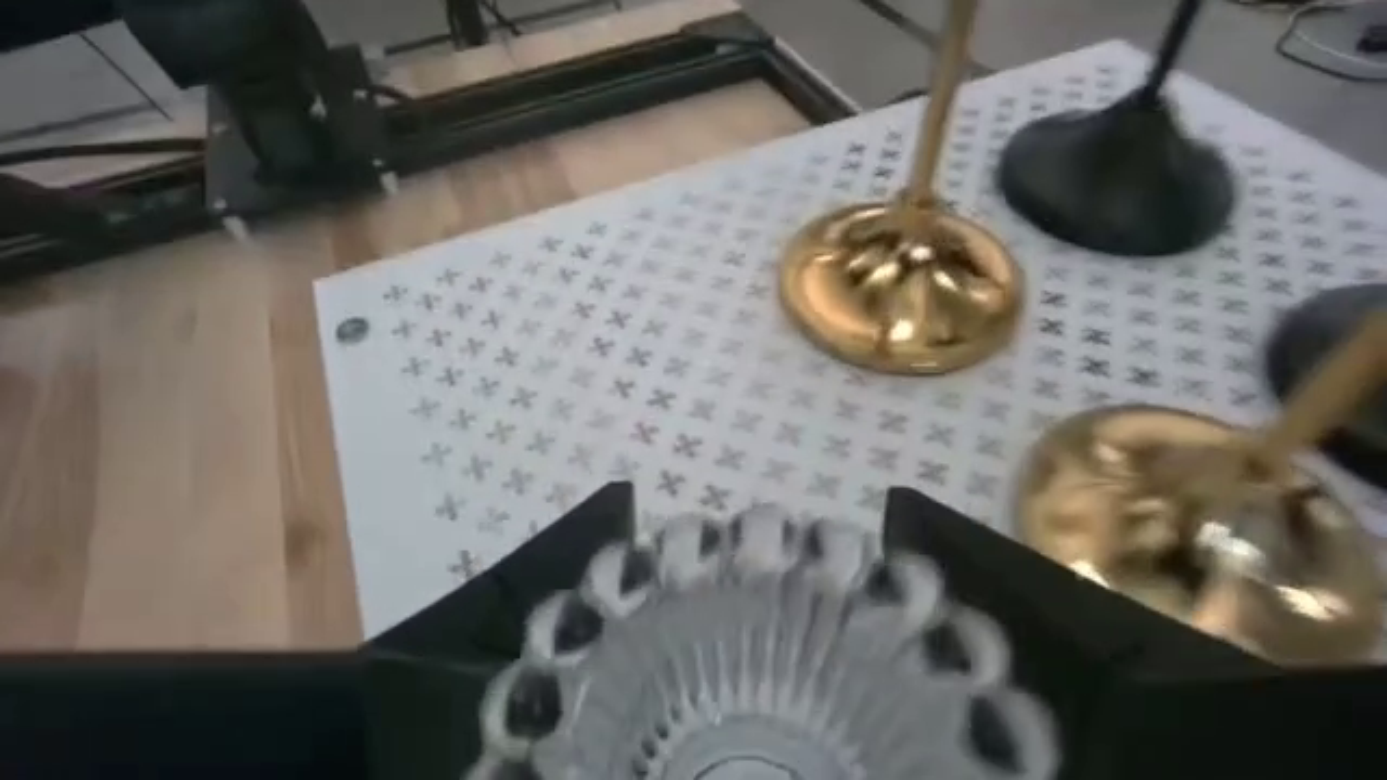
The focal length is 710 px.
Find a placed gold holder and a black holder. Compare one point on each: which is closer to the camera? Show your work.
Placed gold holder: at (1173, 508), depth ≈ 13.3 cm
Black holder: at (1106, 174), depth ≈ 20.5 cm
Depths: 13.3 < 20.5
Closer: placed gold holder
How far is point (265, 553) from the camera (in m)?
0.333
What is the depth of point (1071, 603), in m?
0.069
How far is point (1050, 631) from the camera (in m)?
0.065
